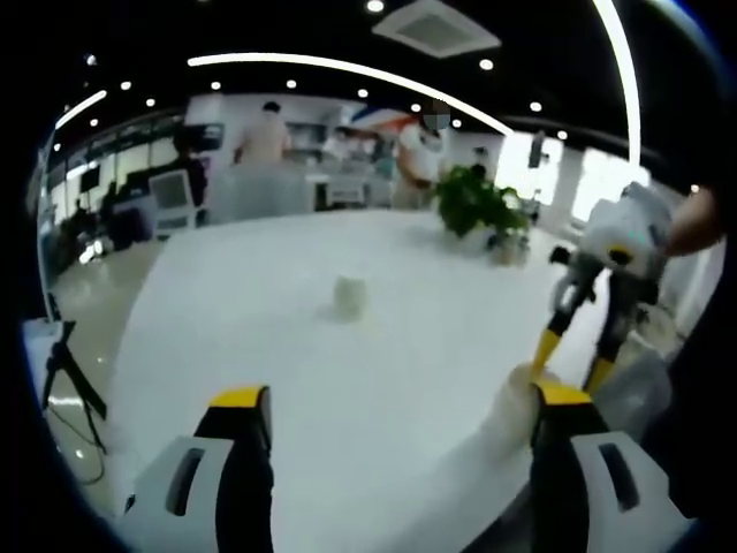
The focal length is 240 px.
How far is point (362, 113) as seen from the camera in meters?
4.406

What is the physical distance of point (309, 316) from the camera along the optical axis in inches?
16.74

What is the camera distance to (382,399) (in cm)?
29.4

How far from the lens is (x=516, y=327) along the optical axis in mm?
474

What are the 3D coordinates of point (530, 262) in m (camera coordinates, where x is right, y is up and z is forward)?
(0.575, 0.087, 0.906)

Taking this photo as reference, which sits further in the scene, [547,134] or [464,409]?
[547,134]

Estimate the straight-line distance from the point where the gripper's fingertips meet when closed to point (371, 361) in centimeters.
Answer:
24.0

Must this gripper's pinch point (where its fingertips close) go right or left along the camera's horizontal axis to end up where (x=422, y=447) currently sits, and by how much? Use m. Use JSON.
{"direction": "right", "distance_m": 0.037}

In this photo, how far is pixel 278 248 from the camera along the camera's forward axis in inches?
27.04

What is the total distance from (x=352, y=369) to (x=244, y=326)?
8.24 inches

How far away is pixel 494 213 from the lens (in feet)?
2.505

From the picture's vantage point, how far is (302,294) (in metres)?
0.485

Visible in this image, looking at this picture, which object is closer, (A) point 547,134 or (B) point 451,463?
(B) point 451,463

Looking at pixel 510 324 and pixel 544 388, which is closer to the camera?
pixel 544 388

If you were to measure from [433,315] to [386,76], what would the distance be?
4049 millimetres

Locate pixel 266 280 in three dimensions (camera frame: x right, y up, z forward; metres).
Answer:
(-0.289, 0.006, 0.512)

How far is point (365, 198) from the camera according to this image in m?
2.951

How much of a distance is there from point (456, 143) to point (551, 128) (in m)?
2.617

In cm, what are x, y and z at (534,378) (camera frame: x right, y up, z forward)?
(14.8, -9.9, 21.1)

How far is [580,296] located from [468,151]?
6335mm

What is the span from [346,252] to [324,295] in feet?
0.815

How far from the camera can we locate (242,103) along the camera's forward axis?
3013mm

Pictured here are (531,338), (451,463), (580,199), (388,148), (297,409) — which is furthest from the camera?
(388,148)

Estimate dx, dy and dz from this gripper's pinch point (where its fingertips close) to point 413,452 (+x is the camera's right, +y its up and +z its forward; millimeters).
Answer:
(27, -140, 104)

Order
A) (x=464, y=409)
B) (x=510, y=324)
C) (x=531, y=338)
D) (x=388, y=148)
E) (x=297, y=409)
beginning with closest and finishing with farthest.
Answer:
(x=297, y=409), (x=464, y=409), (x=531, y=338), (x=510, y=324), (x=388, y=148)

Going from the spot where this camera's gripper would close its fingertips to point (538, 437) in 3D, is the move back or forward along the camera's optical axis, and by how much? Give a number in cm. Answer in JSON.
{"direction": "back", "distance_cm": 6.1}

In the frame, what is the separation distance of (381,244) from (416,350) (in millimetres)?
492
